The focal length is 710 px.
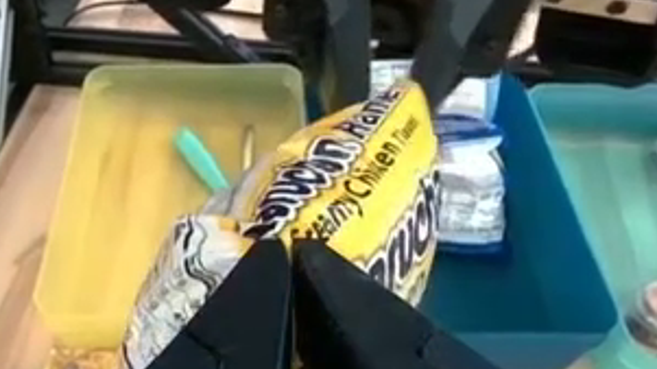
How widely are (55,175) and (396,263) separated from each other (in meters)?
0.532

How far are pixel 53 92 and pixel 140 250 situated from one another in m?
0.225

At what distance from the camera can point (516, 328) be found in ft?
1.748

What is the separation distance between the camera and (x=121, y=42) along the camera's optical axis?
0.696 metres

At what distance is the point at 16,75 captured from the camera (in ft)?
2.168

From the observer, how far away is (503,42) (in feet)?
0.745

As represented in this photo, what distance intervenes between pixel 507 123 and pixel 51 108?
1.360 ft

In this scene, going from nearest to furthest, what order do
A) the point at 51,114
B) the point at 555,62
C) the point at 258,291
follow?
the point at 258,291, the point at 555,62, the point at 51,114

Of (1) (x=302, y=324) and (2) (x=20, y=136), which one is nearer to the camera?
(1) (x=302, y=324)

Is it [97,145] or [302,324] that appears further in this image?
[97,145]

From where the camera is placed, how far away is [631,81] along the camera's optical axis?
0.255 m

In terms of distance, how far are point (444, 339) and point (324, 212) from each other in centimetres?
4.7

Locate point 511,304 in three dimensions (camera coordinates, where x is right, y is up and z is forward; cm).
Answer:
(13.2, -8.8, 54.7)

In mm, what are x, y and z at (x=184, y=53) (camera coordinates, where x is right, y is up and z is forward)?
(-145, 132, 699)

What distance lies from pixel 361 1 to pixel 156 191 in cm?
42.6

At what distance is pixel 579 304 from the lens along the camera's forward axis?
50.9cm

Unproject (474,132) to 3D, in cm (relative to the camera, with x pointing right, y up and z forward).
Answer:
(11.2, 4.1, 57.1)

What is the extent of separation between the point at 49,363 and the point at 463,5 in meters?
0.362

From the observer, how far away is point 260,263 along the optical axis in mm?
96

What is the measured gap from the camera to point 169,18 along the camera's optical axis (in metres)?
0.609

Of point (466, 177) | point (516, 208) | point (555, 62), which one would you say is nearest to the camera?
point (555, 62)

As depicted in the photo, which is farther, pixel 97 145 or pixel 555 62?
pixel 97 145

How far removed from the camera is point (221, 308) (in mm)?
81
